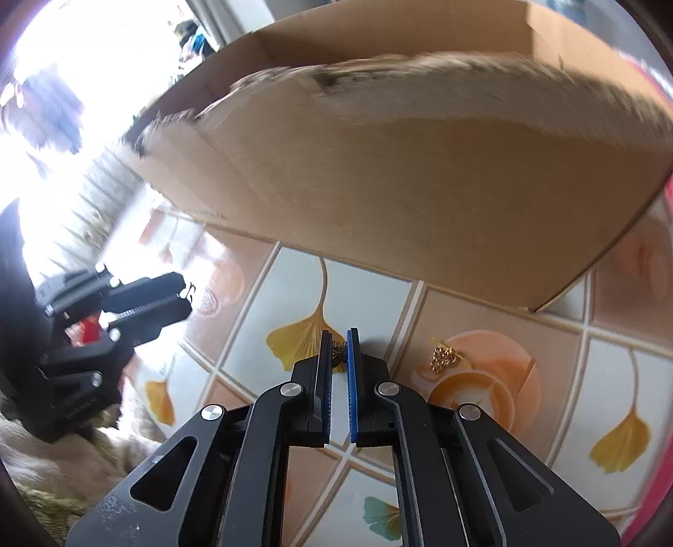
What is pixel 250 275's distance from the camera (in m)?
0.19

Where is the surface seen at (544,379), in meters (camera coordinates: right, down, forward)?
(0.111, 0.057, 0.103)

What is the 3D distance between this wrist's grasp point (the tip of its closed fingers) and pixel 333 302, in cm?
4.0

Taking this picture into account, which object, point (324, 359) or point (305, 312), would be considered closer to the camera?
point (324, 359)

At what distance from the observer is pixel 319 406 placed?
73 millimetres

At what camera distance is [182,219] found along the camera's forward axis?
0.27 m

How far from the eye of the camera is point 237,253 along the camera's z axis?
0.683ft

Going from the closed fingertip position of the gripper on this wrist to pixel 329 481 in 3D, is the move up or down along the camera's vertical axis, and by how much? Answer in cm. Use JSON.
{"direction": "down", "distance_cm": 8.5}

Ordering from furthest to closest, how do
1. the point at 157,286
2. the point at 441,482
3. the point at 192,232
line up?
the point at 192,232 > the point at 157,286 > the point at 441,482

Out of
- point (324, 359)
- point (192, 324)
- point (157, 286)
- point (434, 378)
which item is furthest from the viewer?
point (192, 324)

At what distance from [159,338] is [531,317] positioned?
30.7cm

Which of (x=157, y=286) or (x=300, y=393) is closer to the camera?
(x=300, y=393)

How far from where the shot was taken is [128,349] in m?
0.12

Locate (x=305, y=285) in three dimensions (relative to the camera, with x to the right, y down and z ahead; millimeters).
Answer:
(-26, 5, 174)

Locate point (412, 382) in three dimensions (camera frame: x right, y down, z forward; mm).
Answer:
(37, 56, 126)

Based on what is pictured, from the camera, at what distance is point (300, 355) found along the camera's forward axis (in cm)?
15.5

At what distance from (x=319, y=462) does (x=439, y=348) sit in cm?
9.8

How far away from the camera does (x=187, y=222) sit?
0.26 meters

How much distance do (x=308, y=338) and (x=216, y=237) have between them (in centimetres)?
14.3

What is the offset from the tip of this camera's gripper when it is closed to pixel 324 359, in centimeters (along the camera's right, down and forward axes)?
(-0.8, -0.5, -3.3)

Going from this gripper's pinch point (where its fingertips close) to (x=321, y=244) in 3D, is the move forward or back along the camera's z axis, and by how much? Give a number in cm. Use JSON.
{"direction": "forward", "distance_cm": 2.8}

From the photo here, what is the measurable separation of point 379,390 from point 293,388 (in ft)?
0.09

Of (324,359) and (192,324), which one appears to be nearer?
(324,359)

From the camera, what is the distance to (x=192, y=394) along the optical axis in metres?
0.17

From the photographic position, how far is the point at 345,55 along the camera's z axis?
19.8 cm

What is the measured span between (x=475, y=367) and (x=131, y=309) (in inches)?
9.06
